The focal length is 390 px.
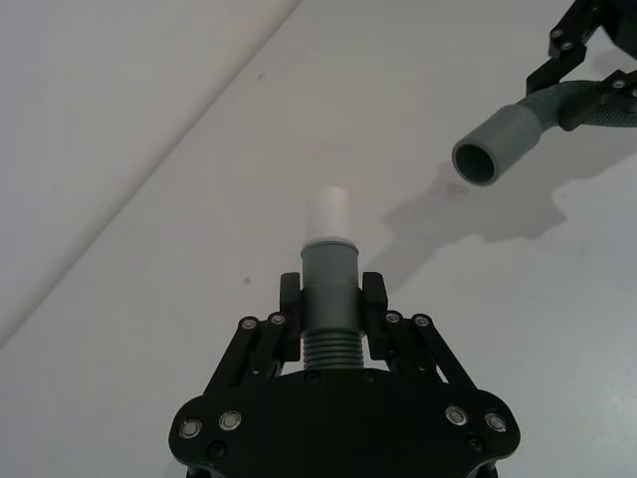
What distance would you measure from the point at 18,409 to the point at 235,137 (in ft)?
1.07

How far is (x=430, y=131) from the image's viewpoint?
1.283 feet

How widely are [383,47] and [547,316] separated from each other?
37.9 cm

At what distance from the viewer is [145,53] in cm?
39.8

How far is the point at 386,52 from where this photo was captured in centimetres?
48.2

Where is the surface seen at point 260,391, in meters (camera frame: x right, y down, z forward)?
(-0.016, 0.043, 0.112)

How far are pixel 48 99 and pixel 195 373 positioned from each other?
249 mm

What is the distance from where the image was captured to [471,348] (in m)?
0.26

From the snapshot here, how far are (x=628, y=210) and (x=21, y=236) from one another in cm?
47.7

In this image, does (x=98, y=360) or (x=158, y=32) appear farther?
(x=158, y=32)

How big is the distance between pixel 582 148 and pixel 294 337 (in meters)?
0.32

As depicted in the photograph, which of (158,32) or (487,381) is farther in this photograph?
(158,32)

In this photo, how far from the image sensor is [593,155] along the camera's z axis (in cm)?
32.2

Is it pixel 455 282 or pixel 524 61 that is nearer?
pixel 455 282

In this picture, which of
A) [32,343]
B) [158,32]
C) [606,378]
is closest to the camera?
[606,378]

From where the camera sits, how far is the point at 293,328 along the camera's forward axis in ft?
0.48

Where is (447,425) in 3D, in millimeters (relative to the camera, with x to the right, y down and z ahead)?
(34, 48, 100)

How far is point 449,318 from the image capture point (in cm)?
27.3

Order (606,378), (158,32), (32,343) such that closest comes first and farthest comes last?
(606,378)
(32,343)
(158,32)

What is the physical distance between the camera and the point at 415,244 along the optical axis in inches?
12.40

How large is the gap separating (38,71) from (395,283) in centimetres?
32.1

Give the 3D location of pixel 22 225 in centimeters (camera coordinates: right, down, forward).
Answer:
(-24.3, -1.2, 31.8)

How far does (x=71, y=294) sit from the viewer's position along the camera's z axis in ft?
1.18
